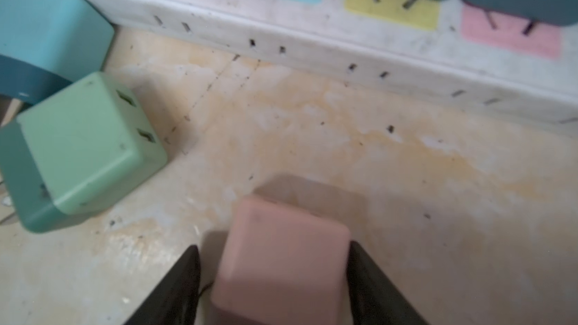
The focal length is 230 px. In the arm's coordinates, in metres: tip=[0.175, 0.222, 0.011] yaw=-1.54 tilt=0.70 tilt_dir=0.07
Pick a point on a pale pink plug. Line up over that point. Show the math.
Pale pink plug: pixel (284, 259)
Where the gripper would land: (269, 261)
Error right in the picture ≈ 0.006 m
Error up in the picture ≈ 0.007 m
Picture right, in the arm's axes = (cos(yaw), sin(yaw)) = (cos(-1.54), sin(-1.54)) = (0.031, -1.000)
Picture up, in the arm's axes = (-sin(yaw), cos(yaw)) = (1.000, 0.031)
Move = error right · picture right + error up · picture up = 0.006 · (0.031, -1.000) + 0.007 · (1.000, 0.031) = (0.007, -0.006) m
Goal = tip + move = (0.175, 0.222) + (0.007, -0.006) = (0.182, 0.216) m
Length of the move = √(0.007² + (-0.006)²) = 0.009 m
Lined up to begin with (within 0.02 m)? 0.009 < 0.02, so yes
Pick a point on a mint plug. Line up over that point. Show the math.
Mint plug: pixel (83, 148)
Where the gripper would land: (269, 261)
Error right in the picture ≈ -0.065 m
Error up in the picture ≈ 0.039 m
Picture right, in the arm's axes = (cos(yaw), sin(yaw)) = (cos(-1.54), sin(-1.54)) = (0.031, -1.000)
Picture up, in the arm's axes = (-sin(yaw), cos(yaw)) = (1.000, 0.031)
Move = error right · picture right + error up · picture up = -0.065 · (0.031, -1.000) + 0.039 · (1.000, 0.031) = (0.037, 0.066) m
Goal = tip + move = (0.175, 0.222) + (0.037, 0.066) = (0.212, 0.288) m
Length of the move = √(0.037² + 0.066²) = 0.076 m
Lined up to begin with (within 0.02 m)? 0.076 ≥ 0.02, so no
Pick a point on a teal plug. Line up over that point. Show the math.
Teal plug: pixel (29, 32)
Where the gripper would land: (269, 261)
Error right in the picture ≈ -0.094 m
Error up in the picture ≈ 0.081 m
Picture right, in the arm's axes = (cos(yaw), sin(yaw)) = (cos(-1.54), sin(-1.54)) = (0.031, -1.000)
Picture up, in the arm's axes = (-sin(yaw), cos(yaw)) = (1.000, 0.031)
Move = error right · picture right + error up · picture up = -0.094 · (0.031, -1.000) + 0.081 · (1.000, 0.031) = (0.078, 0.097) m
Goal = tip + move = (0.175, 0.222) + (0.078, 0.097) = (0.253, 0.319) m
Length of the move = √(0.078² + 0.097²) = 0.124 m
Lined up to begin with (within 0.02 m)? 0.124 ≥ 0.02, so no
